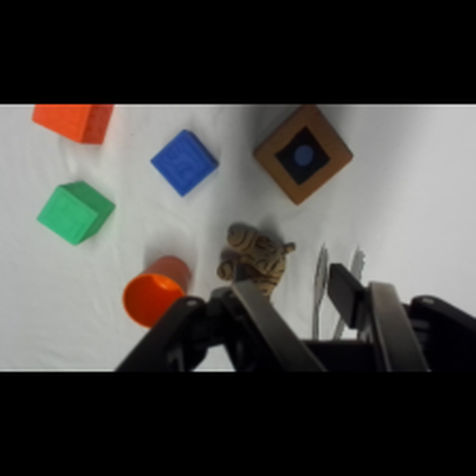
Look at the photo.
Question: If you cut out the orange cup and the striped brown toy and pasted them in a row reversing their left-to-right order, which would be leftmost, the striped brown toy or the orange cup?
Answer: the striped brown toy

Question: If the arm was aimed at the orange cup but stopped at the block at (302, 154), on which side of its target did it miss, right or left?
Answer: right

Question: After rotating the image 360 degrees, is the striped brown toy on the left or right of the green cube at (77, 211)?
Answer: right

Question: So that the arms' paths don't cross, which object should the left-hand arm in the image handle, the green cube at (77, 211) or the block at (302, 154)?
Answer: the green cube

